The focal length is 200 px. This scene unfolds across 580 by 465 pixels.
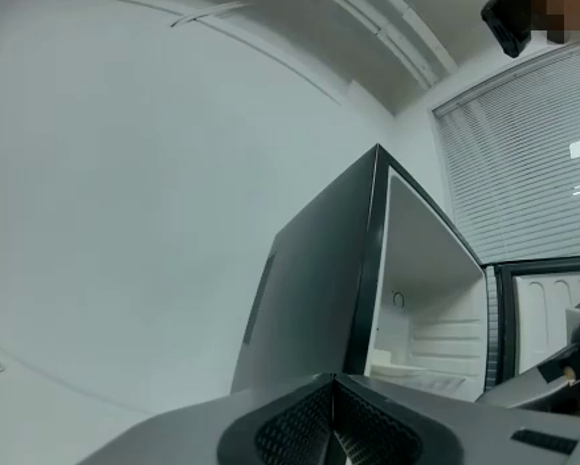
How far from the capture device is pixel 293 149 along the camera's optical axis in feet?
2.35

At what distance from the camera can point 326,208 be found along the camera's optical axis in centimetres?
27.7

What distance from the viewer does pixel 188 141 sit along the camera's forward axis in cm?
55.7

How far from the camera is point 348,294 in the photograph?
0.483 feet

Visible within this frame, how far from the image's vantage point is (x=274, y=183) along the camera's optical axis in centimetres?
62.6

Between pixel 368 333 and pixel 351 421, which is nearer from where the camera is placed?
pixel 351 421

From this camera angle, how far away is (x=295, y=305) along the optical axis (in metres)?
0.23

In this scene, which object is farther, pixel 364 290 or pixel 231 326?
pixel 231 326

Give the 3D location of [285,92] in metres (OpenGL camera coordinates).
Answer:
(-0.040, 0.618, -0.833)

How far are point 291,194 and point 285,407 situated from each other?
611 mm

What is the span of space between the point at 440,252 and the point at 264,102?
31.21 inches

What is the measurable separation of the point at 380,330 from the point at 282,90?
984 millimetres

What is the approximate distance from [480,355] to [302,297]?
39.8 centimetres

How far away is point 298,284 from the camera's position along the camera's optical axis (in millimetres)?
245

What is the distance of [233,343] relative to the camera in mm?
412

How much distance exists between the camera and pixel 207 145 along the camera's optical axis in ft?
1.89

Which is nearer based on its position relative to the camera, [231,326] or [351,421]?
[351,421]

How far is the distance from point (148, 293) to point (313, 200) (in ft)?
1.28

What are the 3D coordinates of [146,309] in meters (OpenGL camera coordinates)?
(-0.312, -0.146, -0.373)

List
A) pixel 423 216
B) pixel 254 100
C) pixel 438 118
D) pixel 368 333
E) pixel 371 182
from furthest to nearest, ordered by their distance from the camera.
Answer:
1. pixel 438 118
2. pixel 254 100
3. pixel 423 216
4. pixel 371 182
5. pixel 368 333

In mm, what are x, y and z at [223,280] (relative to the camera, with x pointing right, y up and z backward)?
(-160, -107, -462)

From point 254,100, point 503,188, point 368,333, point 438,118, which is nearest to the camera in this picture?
point 368,333

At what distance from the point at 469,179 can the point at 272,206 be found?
757 mm
